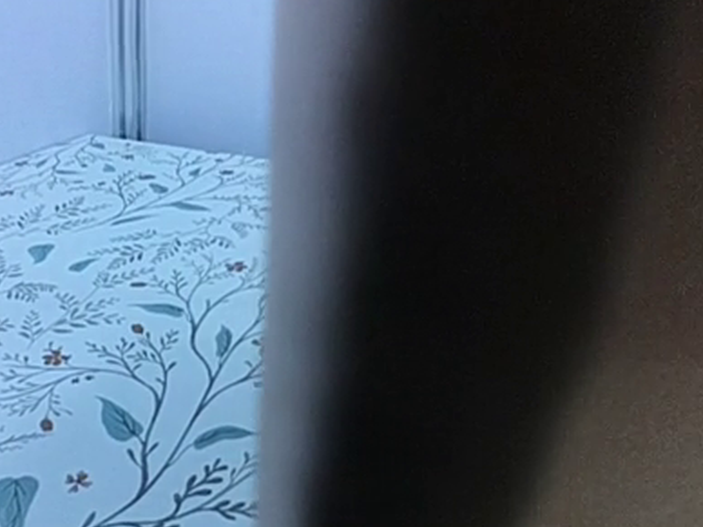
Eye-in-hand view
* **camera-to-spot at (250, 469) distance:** 22 cm.
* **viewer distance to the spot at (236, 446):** 24 cm.
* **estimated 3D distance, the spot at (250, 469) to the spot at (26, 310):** 17 cm.
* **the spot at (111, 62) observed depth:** 67 cm.
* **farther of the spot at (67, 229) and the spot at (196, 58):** The spot at (196, 58).
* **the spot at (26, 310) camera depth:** 31 cm.
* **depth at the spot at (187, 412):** 25 cm.
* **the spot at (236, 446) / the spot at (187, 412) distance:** 3 cm.
